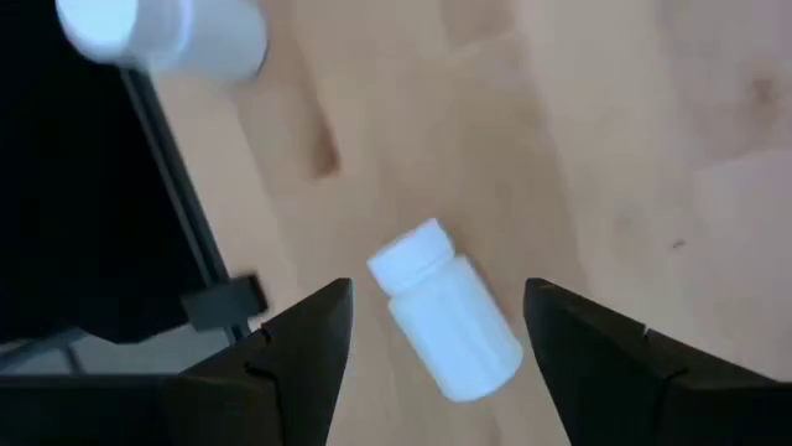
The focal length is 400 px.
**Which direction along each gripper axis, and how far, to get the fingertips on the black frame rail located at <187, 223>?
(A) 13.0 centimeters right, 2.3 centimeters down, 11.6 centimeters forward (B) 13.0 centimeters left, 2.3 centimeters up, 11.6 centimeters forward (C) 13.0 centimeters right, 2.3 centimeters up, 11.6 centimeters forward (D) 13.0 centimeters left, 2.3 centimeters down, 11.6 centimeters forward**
(D) 13.0 centimeters left, 2.3 centimeters down, 11.6 centimeters forward

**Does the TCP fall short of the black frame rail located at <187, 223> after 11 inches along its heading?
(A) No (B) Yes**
(A) No

